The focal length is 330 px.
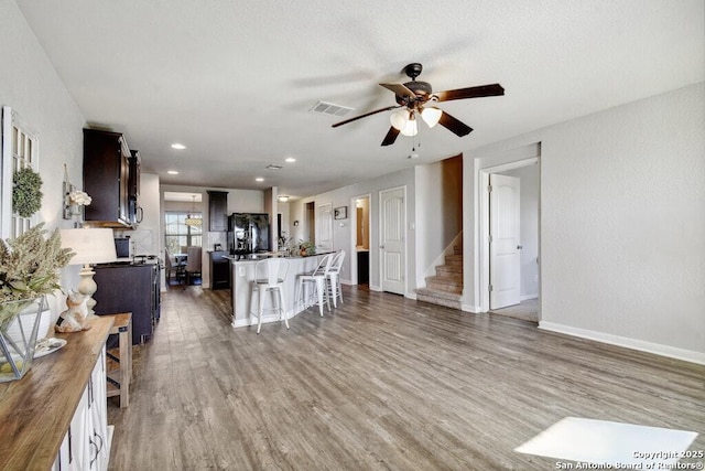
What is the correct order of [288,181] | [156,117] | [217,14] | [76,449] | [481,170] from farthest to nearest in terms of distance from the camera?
[288,181], [481,170], [156,117], [217,14], [76,449]

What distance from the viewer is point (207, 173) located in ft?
21.7

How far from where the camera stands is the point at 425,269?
6395 millimetres

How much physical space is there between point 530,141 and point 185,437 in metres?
4.68

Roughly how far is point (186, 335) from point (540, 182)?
4813 millimetres

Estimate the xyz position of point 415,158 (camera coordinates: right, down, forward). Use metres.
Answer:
(1.05, -1.28, 5.51)

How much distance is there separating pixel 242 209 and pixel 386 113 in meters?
6.26

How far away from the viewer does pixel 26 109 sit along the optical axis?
6.50ft

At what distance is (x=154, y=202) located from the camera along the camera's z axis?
22.2 ft

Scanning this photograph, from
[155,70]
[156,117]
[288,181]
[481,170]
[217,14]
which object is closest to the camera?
[217,14]

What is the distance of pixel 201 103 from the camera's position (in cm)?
321

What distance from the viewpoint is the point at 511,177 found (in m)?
5.39

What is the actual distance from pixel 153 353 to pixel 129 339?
97 centimetres

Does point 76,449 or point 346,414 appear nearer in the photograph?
point 76,449

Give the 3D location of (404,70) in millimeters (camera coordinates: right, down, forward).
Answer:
(408, -1288, 2584)

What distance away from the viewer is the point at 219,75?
2.68m

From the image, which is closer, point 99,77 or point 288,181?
point 99,77

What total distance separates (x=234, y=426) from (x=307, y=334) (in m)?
1.97

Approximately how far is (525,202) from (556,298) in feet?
7.44

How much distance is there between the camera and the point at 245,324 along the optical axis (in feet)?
15.0

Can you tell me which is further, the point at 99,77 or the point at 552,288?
the point at 552,288

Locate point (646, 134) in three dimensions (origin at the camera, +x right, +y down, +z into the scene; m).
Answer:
(2.92, -1.01, 3.29)

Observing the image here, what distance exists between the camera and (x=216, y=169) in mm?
6195
